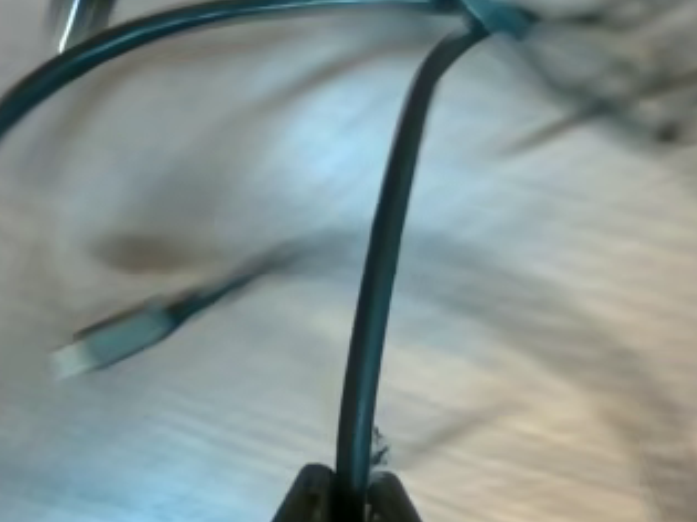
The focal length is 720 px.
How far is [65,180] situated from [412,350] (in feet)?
0.35

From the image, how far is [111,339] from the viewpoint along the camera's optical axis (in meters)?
0.20

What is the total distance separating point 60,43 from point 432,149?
102 mm

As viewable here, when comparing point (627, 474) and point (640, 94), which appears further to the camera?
point (627, 474)

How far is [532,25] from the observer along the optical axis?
0.20 m

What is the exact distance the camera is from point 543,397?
0.22 m

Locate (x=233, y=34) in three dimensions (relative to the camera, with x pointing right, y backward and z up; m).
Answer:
(-0.030, -0.189, 0.060)

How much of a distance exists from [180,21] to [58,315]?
0.279ft

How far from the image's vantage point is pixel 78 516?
8.15 inches

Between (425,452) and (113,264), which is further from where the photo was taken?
(425,452)

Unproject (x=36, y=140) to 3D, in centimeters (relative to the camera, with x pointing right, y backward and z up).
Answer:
(-8.1, -18.7, 3.1)

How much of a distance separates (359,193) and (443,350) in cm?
5.3

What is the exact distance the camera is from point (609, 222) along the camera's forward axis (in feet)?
0.70

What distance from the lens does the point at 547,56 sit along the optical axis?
20.2 cm

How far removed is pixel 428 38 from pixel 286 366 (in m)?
0.10

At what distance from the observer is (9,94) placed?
18.4cm

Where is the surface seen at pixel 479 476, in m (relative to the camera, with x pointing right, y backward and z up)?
(0.041, -0.223, -0.067)

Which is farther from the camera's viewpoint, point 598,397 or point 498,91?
point 598,397

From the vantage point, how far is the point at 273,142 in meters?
0.20

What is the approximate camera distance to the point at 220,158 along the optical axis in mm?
194

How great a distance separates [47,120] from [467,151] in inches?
4.47
